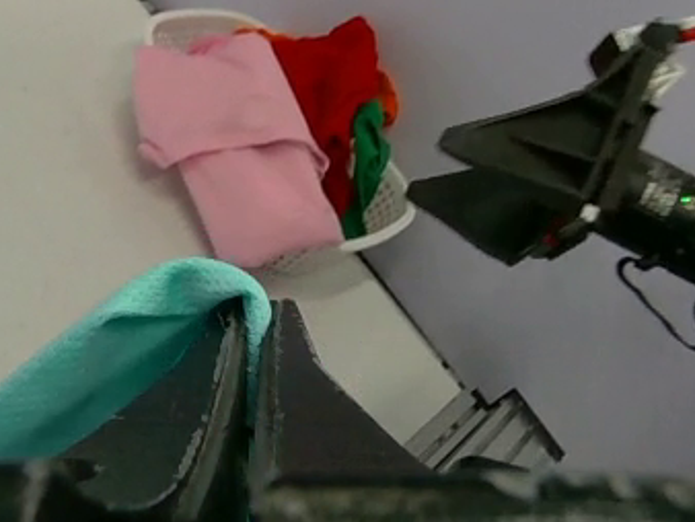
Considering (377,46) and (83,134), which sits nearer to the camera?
(83,134)

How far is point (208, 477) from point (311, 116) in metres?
0.81

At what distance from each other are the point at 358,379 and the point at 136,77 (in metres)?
0.39

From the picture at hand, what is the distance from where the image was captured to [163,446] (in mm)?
80

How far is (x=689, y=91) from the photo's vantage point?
2.621 ft

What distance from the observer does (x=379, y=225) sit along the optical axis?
0.95m

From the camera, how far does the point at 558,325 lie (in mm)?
942

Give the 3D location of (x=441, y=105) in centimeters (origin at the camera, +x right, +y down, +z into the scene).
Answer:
(10.8, -18.1, 94.5)

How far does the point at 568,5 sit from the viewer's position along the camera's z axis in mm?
832

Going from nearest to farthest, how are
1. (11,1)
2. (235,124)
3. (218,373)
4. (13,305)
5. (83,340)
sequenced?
(218,373), (83,340), (13,305), (235,124), (11,1)

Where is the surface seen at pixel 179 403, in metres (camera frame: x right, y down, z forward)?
(-0.019, 0.016, 0.093)

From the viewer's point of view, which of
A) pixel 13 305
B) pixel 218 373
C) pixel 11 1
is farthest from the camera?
pixel 11 1

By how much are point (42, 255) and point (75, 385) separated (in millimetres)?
599

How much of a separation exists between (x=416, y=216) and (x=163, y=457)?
934 mm

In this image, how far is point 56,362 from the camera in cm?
14.4

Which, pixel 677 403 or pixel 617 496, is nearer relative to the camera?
pixel 617 496

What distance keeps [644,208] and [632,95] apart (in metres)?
0.06

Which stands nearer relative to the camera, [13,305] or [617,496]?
[617,496]

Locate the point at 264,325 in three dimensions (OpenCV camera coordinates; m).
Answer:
(-0.013, 0.010, 0.126)

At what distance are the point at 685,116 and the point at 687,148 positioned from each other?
0.108ft

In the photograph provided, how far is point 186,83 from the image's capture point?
80.6cm

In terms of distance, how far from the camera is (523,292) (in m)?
0.95

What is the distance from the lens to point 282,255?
80.6cm
